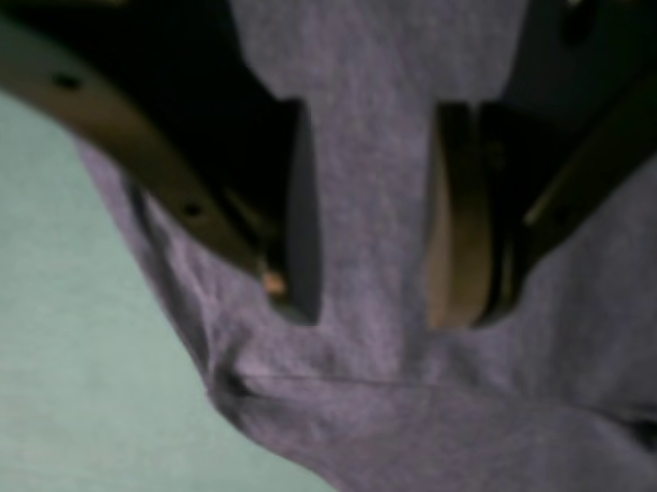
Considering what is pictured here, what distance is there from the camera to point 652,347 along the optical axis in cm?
20.8

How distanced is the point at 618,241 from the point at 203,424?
8.47 inches

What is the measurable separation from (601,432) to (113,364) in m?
0.23

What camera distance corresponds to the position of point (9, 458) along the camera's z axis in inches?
12.72

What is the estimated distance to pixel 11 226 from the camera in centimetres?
26.1

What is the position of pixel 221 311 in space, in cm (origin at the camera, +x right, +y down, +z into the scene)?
(-4.9, 3.0, 25.0)

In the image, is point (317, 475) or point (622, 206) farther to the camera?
point (317, 475)

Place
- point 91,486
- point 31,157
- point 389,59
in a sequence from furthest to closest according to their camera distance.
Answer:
point 91,486
point 31,157
point 389,59

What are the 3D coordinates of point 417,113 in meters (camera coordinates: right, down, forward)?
(0.032, -0.048, 0.190)

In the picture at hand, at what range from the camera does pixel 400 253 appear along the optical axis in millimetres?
212

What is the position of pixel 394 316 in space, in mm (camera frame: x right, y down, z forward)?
(28, 30, 223)

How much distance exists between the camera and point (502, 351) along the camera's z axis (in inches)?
8.61

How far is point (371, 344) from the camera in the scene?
0.23 meters

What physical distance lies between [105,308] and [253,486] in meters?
0.12

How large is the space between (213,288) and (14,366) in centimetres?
12.6

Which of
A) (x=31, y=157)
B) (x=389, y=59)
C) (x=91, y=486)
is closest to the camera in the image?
(x=389, y=59)

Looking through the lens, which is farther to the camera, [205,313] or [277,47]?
[205,313]

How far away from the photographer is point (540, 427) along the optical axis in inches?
9.08

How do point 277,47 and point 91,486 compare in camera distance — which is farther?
point 91,486

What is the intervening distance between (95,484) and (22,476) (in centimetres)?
4.5

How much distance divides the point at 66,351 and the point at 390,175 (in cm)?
19.2

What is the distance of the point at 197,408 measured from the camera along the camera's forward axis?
279 mm

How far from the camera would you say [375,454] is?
0.836 ft
